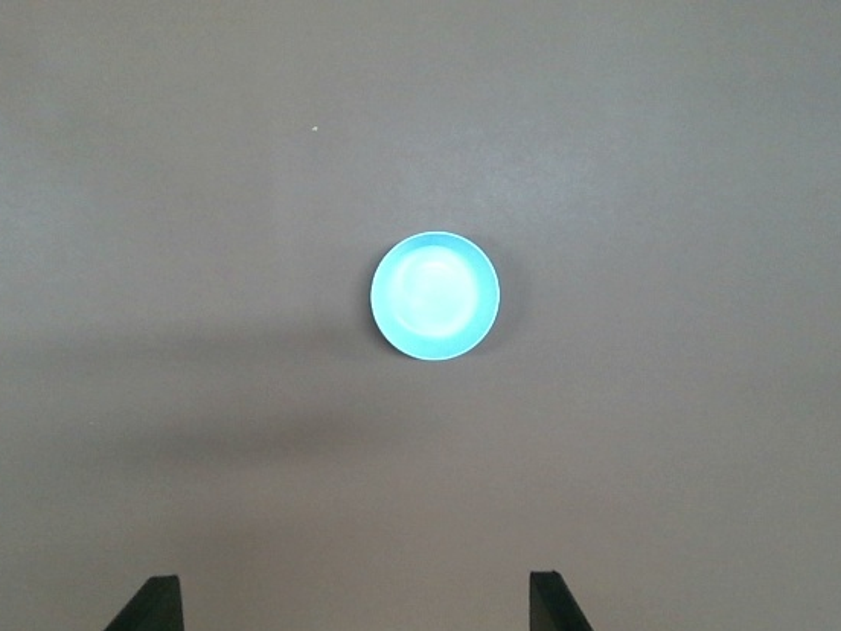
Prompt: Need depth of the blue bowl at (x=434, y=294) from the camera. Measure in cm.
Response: About 59.1 centimeters

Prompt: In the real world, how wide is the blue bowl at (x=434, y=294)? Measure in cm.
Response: About 12.6 centimeters

